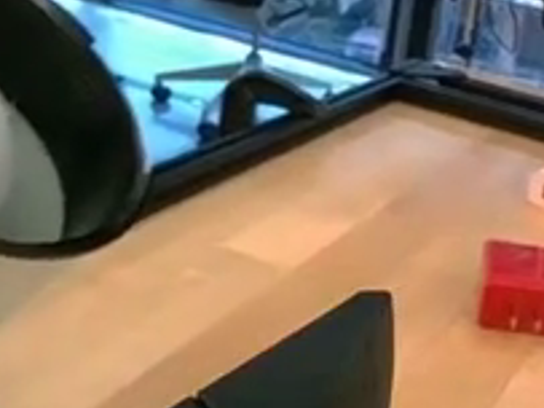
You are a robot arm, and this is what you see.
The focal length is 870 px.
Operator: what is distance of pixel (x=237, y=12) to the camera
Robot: Measured from the camera, pixel (x=237, y=12) is 316.1 cm away.
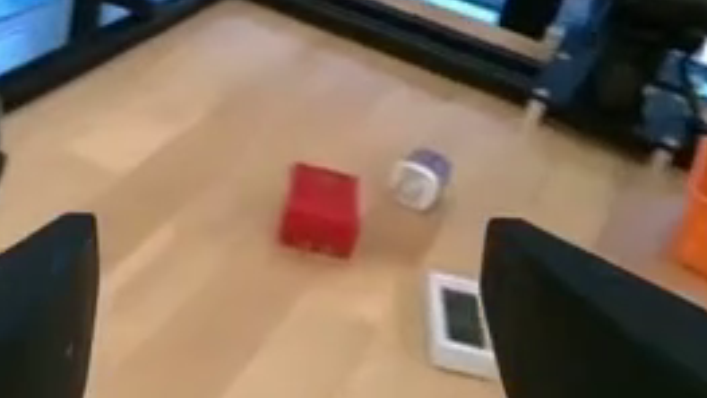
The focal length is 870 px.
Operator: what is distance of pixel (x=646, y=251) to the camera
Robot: Measured from the camera, pixel (x=646, y=251) is 67.0 cm away.
